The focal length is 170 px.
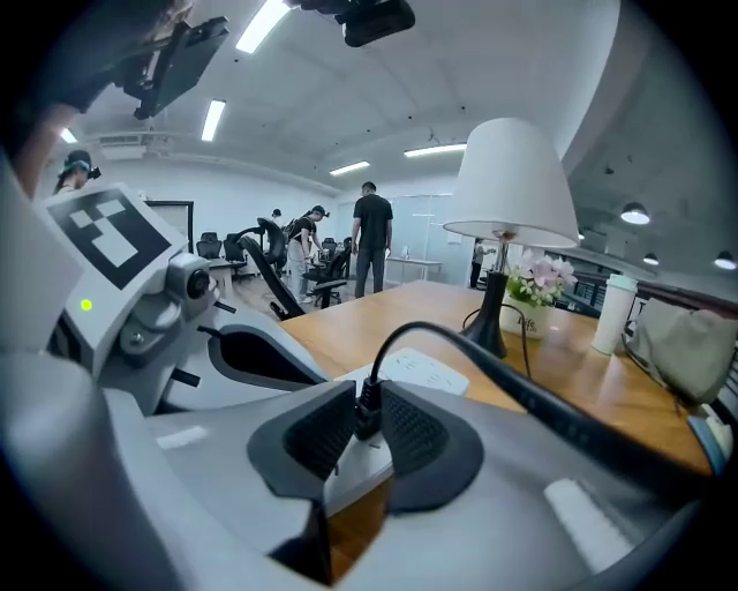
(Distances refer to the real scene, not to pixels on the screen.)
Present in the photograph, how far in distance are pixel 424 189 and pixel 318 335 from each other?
4.78m

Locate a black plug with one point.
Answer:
(367,413)

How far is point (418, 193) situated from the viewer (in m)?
4.00

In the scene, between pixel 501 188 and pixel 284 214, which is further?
pixel 284 214

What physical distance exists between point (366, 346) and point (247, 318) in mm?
191

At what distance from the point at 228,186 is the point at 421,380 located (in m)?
5.22

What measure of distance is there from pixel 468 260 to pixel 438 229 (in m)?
1.02

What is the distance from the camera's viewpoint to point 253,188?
3.53 meters

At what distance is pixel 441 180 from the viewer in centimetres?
365.0

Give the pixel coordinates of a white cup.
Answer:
(611, 312)

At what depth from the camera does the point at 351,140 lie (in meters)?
3.37

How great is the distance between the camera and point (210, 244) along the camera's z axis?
252.4 cm

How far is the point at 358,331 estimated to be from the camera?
319mm

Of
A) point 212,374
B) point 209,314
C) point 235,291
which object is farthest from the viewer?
point 235,291

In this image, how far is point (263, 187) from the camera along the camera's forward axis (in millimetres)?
3710

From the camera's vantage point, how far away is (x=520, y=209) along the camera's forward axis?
0.447ft

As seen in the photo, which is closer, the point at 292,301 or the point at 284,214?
the point at 292,301

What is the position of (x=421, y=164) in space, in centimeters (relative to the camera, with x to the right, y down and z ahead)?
(136.5, -336.4, 373.8)

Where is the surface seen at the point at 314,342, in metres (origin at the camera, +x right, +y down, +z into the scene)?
(-0.088, 0.076, 0.273)
